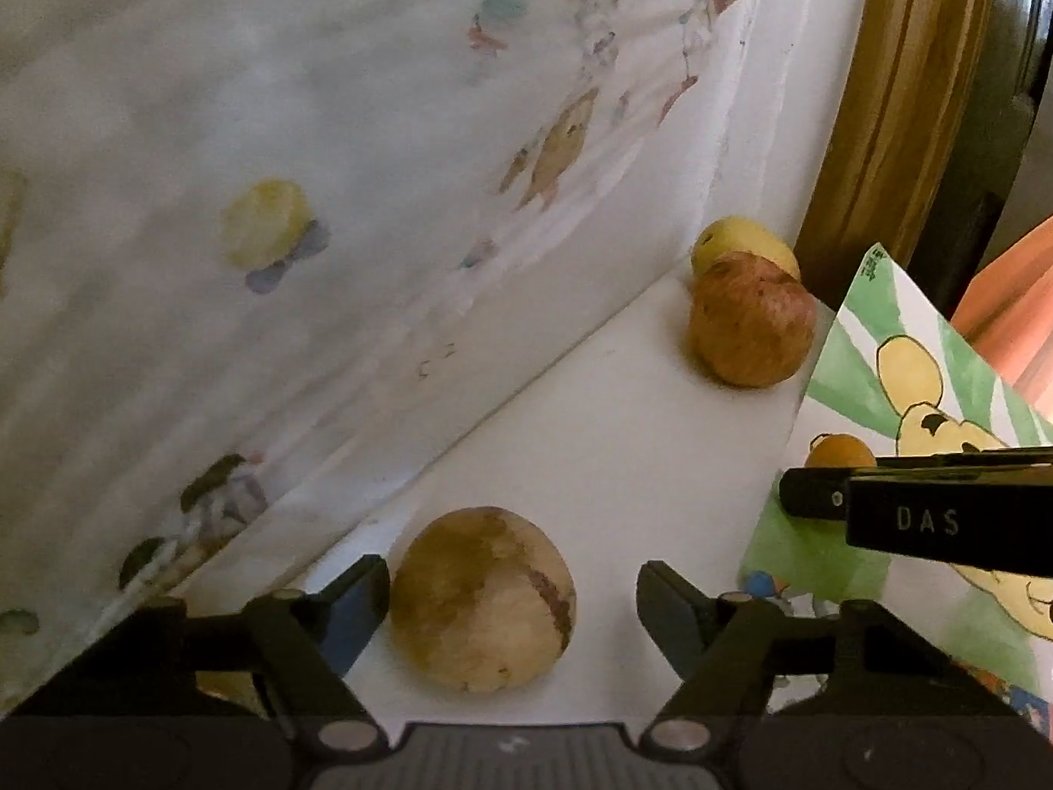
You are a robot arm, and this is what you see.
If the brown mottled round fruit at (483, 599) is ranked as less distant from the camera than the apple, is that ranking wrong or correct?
correct
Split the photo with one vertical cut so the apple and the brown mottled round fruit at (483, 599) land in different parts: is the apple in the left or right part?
right
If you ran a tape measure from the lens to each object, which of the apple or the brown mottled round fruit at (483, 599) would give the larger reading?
the apple
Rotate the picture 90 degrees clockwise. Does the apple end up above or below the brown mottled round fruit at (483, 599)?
below
